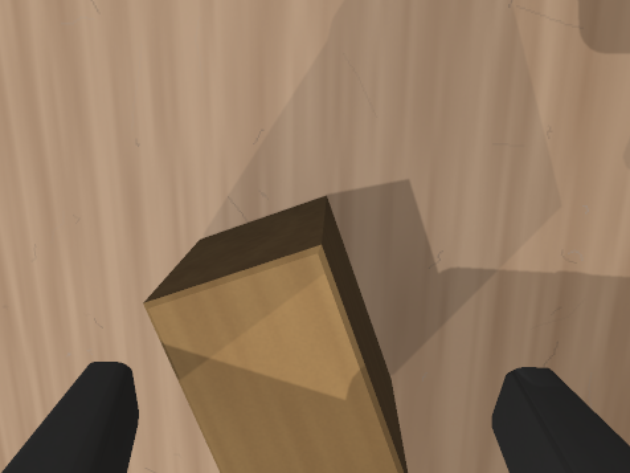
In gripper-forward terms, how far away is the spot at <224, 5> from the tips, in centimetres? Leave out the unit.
6.8
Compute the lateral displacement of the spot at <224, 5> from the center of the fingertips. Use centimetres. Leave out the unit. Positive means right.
-1.9
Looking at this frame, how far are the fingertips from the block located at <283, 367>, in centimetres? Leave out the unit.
0.8
